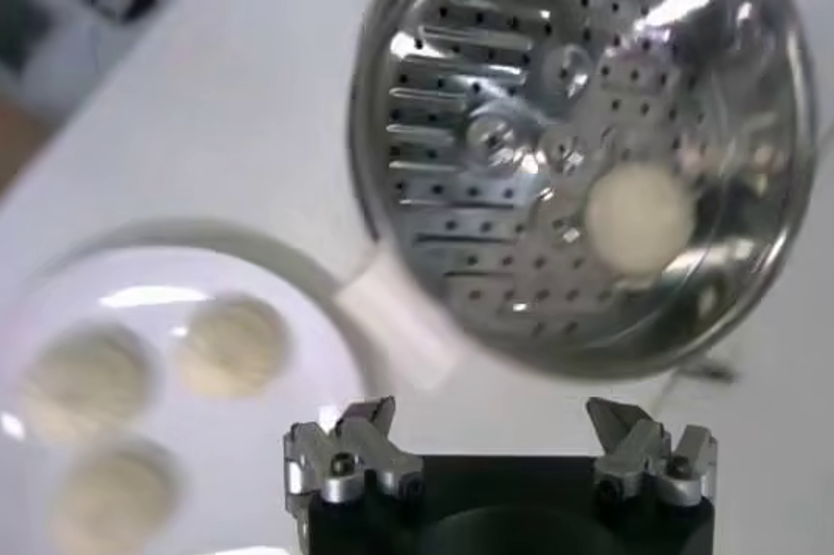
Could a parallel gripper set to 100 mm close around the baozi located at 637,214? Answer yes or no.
yes
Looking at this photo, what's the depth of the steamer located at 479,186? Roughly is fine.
348 mm
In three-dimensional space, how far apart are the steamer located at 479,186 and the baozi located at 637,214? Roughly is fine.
109 mm
